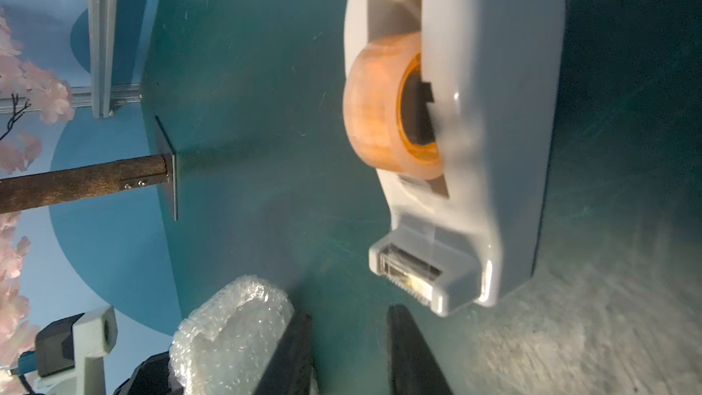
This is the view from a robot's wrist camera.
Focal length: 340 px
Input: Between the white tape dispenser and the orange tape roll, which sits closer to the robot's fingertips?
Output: the orange tape roll
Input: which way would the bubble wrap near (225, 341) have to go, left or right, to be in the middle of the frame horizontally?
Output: right
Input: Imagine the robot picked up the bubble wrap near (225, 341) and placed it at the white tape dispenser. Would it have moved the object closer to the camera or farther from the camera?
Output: closer
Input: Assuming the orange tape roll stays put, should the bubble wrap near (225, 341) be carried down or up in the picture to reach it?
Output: up
